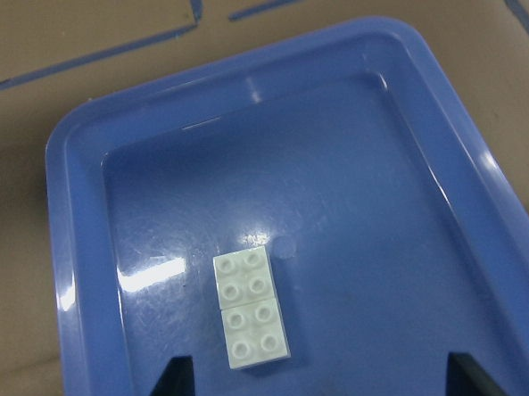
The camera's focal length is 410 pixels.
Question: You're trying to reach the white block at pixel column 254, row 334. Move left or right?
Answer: left

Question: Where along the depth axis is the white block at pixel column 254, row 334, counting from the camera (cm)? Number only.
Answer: 22.6

